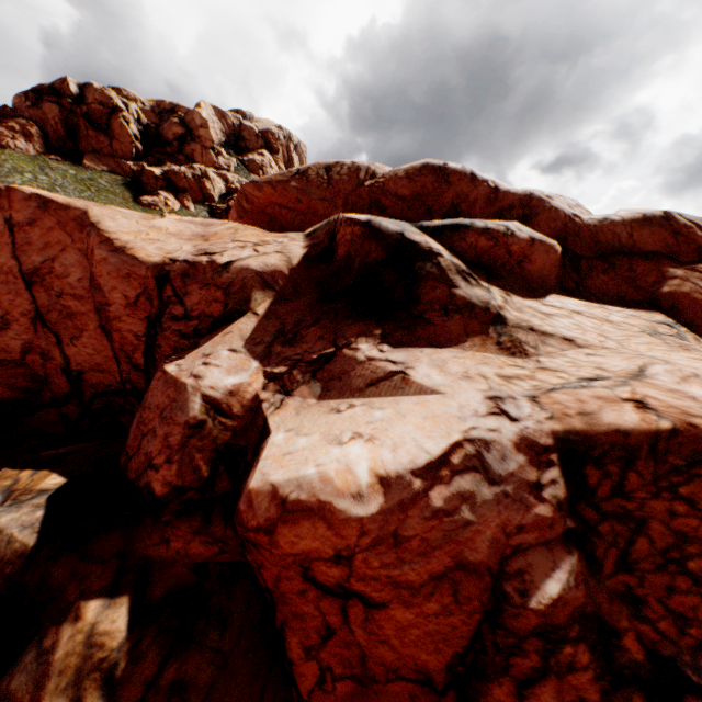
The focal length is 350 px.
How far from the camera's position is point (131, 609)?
27.3 ft

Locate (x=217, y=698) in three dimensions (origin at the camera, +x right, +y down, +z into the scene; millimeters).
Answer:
(-2926, 7623, 7707)

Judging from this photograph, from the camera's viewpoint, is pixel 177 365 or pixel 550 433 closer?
pixel 550 433

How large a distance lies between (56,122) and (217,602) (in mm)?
68207

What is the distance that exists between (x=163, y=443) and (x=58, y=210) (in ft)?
46.2

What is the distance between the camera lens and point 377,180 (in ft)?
70.6

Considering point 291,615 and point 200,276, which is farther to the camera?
point 200,276

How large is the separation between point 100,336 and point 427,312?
1440 centimetres

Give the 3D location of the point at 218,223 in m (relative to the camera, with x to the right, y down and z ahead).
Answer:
(-7.26, -7.02, 19.28)

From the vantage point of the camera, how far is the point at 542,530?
6.88 m

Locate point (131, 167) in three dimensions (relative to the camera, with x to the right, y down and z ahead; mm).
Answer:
(-34833, -29100, 55594)

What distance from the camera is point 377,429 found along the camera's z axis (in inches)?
337

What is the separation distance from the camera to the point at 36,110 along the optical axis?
50.1 meters

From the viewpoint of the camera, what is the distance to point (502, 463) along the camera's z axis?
7.46 m

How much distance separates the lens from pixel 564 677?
6.09 m

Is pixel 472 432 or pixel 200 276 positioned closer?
pixel 472 432

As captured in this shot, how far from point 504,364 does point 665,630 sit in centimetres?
678

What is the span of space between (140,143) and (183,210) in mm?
17260

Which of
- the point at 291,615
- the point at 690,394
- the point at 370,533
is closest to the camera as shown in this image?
the point at 370,533

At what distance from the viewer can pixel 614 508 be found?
6996 mm

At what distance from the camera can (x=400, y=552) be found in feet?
21.8

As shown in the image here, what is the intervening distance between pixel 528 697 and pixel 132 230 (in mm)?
20316

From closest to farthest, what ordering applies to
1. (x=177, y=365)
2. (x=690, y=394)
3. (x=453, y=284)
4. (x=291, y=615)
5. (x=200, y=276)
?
(x=291, y=615), (x=690, y=394), (x=177, y=365), (x=453, y=284), (x=200, y=276)
